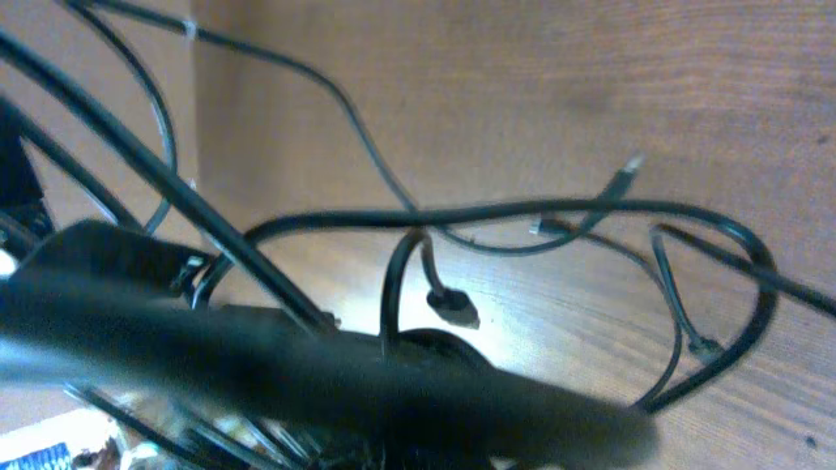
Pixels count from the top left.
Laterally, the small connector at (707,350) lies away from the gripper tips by 17.1 cm right.
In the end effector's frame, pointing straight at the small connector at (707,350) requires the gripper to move down.
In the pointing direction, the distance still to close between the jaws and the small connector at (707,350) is 12.5 cm.
